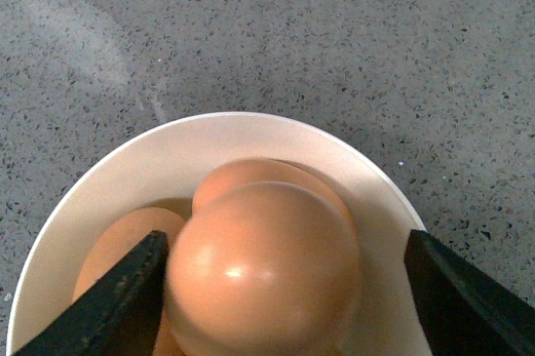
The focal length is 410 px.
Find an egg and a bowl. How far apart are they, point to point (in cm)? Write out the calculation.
Egg: pixel (263, 281), depth ~ 8.1 cm
Bowl: pixel (158, 168), depth ~ 13.7 cm
Offset across the image ~ 3.9 cm
Depth offset = 13.7 - 8.1 = 5.6 cm
Total distance = sqrt(offset across the image**2 + depth offset**2) = sqrt(3.9**2 + 5.6**2) = 6.8 cm
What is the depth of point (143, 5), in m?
0.231
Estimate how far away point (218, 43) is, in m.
0.212
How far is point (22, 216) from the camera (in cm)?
17.5
